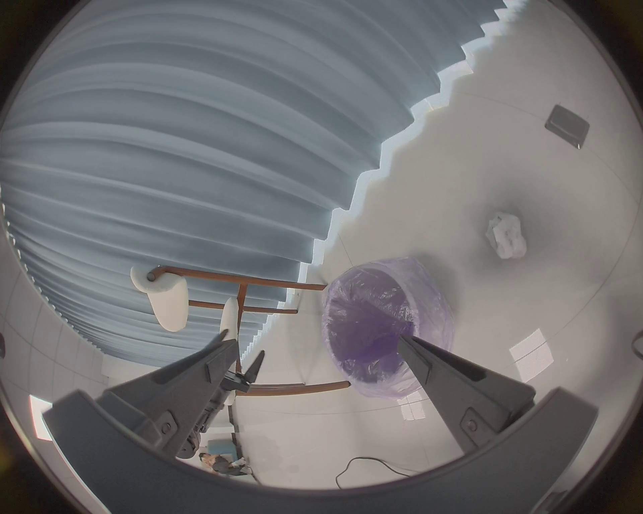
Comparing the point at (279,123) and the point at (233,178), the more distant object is the point at (233,178).
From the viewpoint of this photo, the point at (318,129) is 490 millimetres away.
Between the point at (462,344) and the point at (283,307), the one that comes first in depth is the point at (462,344).
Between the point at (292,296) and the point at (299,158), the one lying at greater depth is the point at (292,296).
